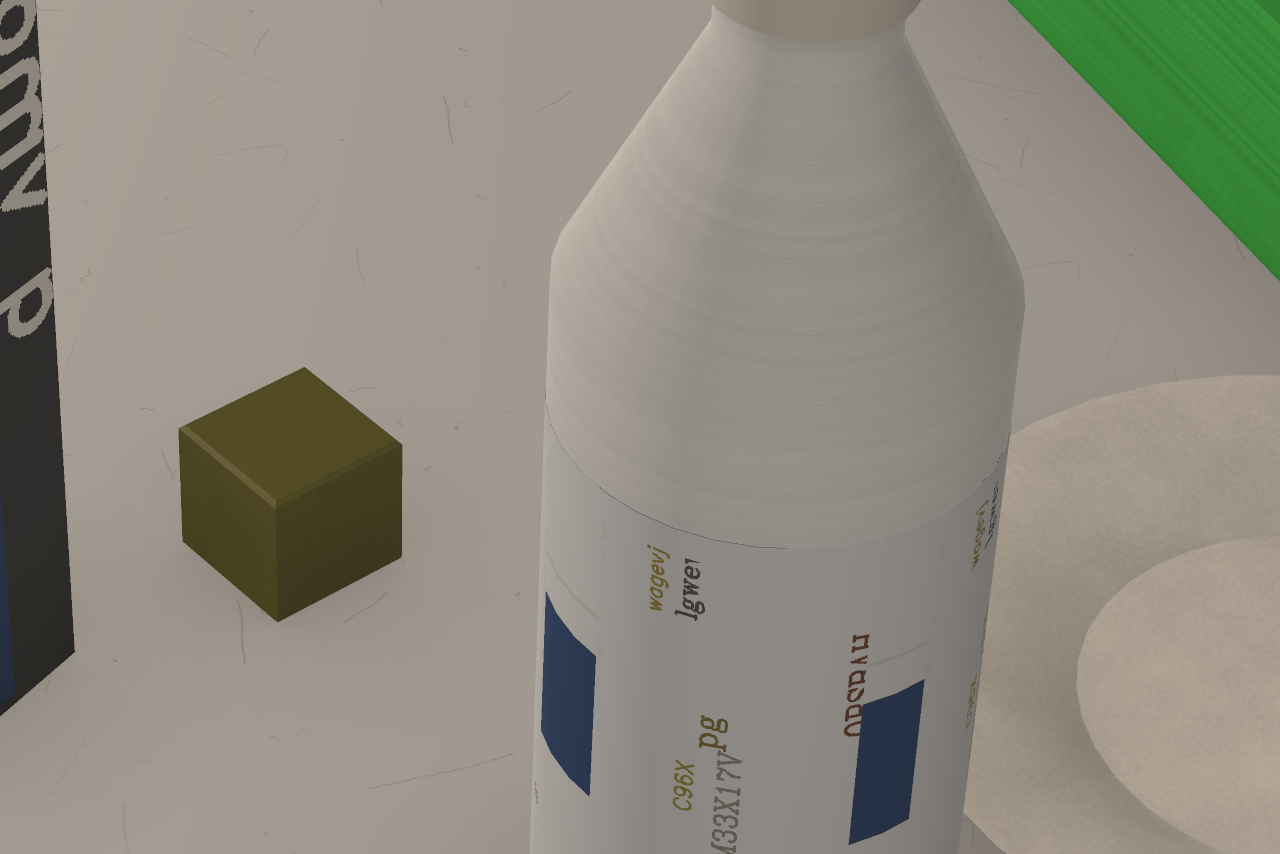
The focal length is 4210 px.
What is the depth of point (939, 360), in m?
0.570
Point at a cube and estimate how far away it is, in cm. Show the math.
Location: (291, 493)
Edge pixels: (242, 397), (342, 588)
Apparent size = sqrt((342 - 242)^2 + (588 - 397)^2) = 216 px
Real size: about 3.9 cm
Depth = focal length * real size / apparent size = 4210 * 3.9 / 216 = 76.0 cm
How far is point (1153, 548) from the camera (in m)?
0.766
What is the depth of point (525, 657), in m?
0.744
